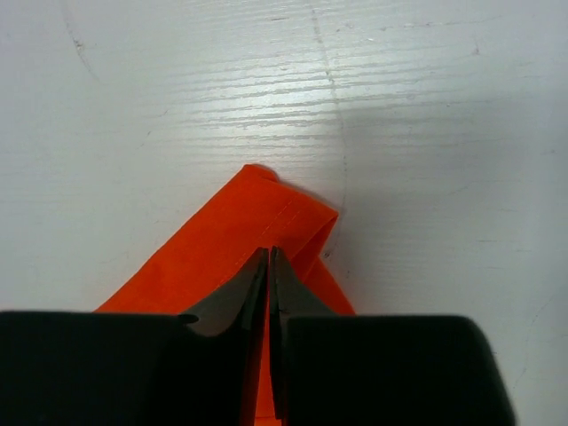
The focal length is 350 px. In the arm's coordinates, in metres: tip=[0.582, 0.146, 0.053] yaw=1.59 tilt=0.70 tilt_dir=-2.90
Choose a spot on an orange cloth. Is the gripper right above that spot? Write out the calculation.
Orange cloth: at (255, 212)
Spot straight below the gripper: (280, 242)
Gap right in the image ≈ -0.013 m
Gap up in the image ≈ 0.014 m
Image right, in the arm's axes = (cos(yaw), sin(yaw)) = (cos(1.59), sin(1.59)) = (-0.019, 1.000)
Image up, in the arm's axes = (-sin(yaw), cos(yaw)) = (-1.000, -0.019)
Move = gap right · image right + gap up · image up = -0.013 · (-0.019, 1.000) + 0.014 · (-1.000, -0.019) = (-0.014, -0.013) m
Goal = tip + move = (0.582, 0.146) + (-0.014, -0.013) = (0.568, 0.133) m
Length of the move = √((-0.014)² + (-0.013)²) = 0.019 m
Lined up (within 0.02 m)? 0.019 < 0.02, so yes
